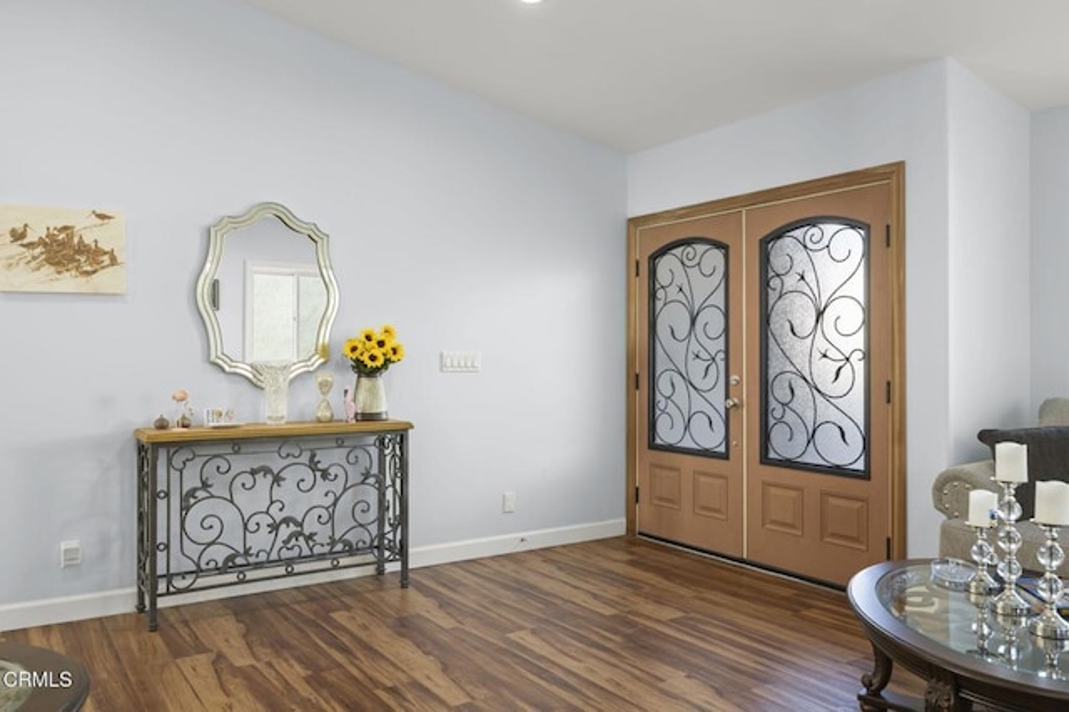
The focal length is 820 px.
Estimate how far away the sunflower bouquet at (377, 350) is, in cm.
427.0
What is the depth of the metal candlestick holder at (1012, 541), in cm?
232.6
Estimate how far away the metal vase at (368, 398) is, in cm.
428.5
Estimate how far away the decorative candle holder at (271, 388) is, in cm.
410.5
